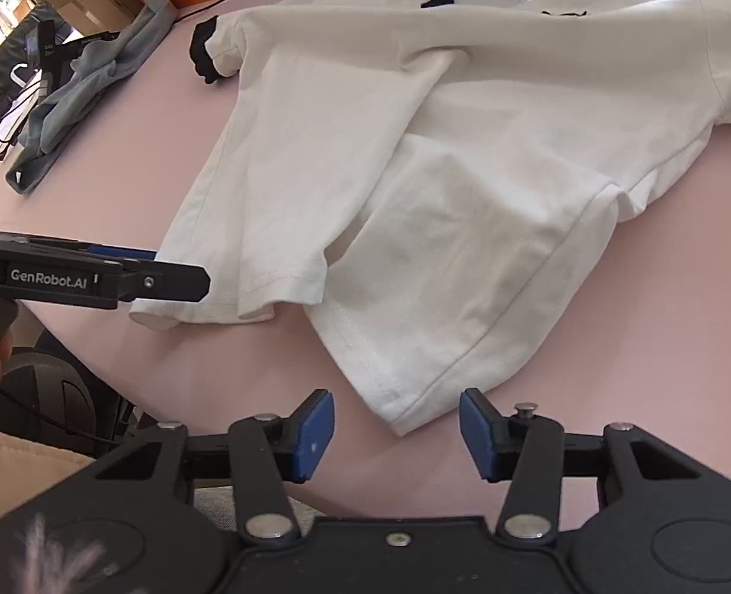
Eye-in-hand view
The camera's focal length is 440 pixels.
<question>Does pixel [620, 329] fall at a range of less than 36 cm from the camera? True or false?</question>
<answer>true</answer>
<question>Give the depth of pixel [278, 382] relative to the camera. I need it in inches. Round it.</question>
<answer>roughly 8 in</answer>
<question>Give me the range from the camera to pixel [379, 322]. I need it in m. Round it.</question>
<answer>roughly 0.19 m</answer>
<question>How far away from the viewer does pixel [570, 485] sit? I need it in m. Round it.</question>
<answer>roughly 0.14 m</answer>
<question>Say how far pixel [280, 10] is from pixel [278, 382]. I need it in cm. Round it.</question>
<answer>roughly 28 cm</answer>
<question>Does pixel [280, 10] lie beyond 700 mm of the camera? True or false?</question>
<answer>false</answer>
